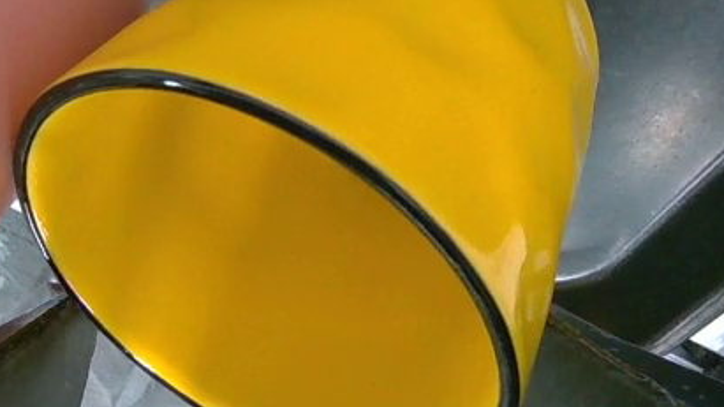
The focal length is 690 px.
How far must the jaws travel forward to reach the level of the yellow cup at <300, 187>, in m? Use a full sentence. The approach depth from the fingertips to the yellow cup at <300, 187> is about 0.021 metres.
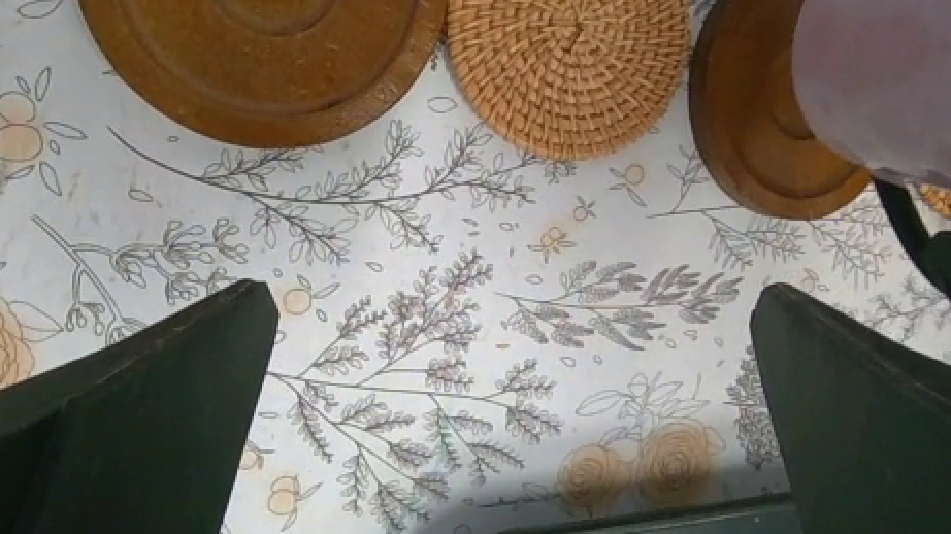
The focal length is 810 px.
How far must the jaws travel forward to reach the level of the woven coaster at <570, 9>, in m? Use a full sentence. The approach depth from the fingertips to the woven coaster at <570, 9> is about 0.154 metres.
